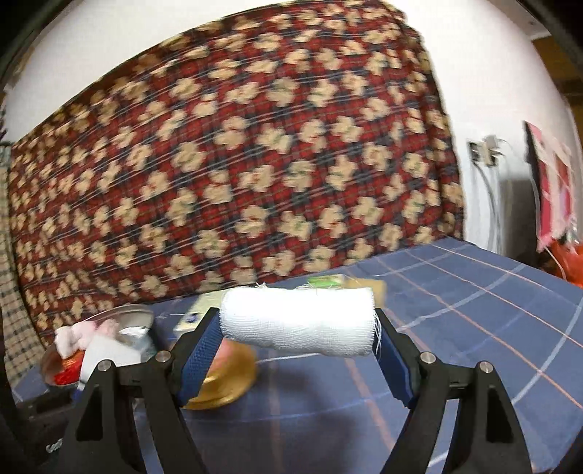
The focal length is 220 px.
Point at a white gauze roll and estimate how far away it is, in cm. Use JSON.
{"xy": [302, 319], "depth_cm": 10.0}
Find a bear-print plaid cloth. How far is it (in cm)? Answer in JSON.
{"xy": [270, 143], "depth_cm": 46.0}
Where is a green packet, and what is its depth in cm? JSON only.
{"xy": [328, 280], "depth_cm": 42.1}
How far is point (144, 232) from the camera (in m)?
0.45
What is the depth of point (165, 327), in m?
0.39
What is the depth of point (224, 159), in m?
0.45
